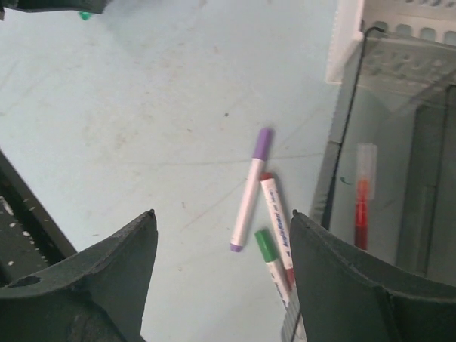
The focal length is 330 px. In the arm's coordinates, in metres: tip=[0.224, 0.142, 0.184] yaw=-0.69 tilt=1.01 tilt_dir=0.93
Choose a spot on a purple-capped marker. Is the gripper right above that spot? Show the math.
Purple-capped marker: pixel (248, 199)
Where the gripper would land: (236, 218)
Gap right in the image ~ 0.012 m
Gap up in the image ~ 0.018 m
Image right, in the arm's axes = (cos(yaw), sin(yaw)) = (cos(-0.69), sin(-0.69)) = (0.771, -0.637)
Image up, in the arm's axes = (-sin(yaw), cos(yaw)) = (0.637, 0.771)
Move = gap right * image right + gap up * image up = 0.012 * (0.771, -0.637) + 0.018 * (0.637, 0.771) = (0.021, 0.006) m
Goal = tip + move = (0.224, 0.142) + (0.021, 0.006) = (0.245, 0.148) m
Length of the move = sqrt(0.021**2 + 0.006**2) = 0.022 m
Lined up (within 0.02 m)? 0.022 >= 0.02, so no
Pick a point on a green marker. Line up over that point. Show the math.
Green marker: pixel (266, 245)
Where the gripper would land: (236, 218)
Gap right in the image ~ 0.029 m
Gap up in the image ~ -0.025 m
Image right, in the arm's axes = (cos(yaw), sin(yaw)) = (cos(-0.69), sin(-0.69)) = (0.771, -0.637)
Image up, in the arm's axes = (-sin(yaw), cos(yaw)) = (0.637, 0.771)
Move = gap right * image right + gap up * image up = 0.029 * (0.771, -0.637) + (-0.025) * (0.637, 0.771) = (0.006, -0.038) m
Goal = tip + move = (0.224, 0.142) + (0.006, -0.038) = (0.230, 0.104) m
Length of the move = sqrt(0.006**2 + (-0.038)**2) = 0.038 m
Lined up before moving (within 0.02 m)? 0.038 >= 0.02, so no
